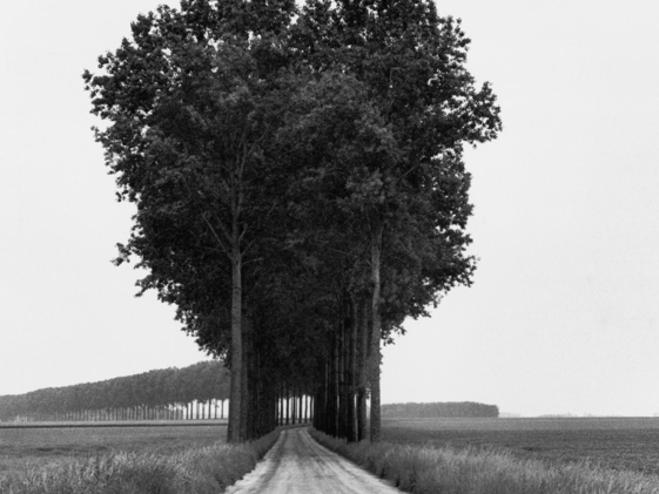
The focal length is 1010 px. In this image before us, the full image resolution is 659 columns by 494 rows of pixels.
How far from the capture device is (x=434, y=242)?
138ft

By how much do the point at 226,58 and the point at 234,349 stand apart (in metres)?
11.1

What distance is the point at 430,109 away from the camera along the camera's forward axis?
127 feet

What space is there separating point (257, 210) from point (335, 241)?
11.4 ft

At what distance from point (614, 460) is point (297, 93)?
20.0m

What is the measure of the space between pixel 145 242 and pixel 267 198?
5.48 metres

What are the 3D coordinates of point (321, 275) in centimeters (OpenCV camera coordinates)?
(-36, 130, 4663)

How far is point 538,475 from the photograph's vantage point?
19.8m

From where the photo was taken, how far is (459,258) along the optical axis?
44.0 meters

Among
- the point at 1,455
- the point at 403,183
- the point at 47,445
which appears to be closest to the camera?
the point at 403,183

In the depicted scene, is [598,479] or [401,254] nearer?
[598,479]

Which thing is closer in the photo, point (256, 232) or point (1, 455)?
point (256, 232)

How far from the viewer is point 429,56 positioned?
38.7 meters

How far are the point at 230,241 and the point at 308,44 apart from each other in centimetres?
891

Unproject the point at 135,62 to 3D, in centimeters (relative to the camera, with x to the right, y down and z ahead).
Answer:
(-743, -712, 4005)

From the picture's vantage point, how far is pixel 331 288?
163 ft

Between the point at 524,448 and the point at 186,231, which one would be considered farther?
the point at 524,448

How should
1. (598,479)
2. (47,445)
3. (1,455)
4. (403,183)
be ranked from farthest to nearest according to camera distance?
(47,445), (1,455), (403,183), (598,479)

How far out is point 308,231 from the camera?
136 ft

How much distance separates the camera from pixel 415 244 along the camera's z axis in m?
39.9

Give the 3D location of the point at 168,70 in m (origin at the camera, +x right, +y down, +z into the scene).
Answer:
(-6.20, -6.84, 40.14)

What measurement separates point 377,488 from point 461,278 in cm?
1875

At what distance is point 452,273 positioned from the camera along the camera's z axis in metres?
44.1
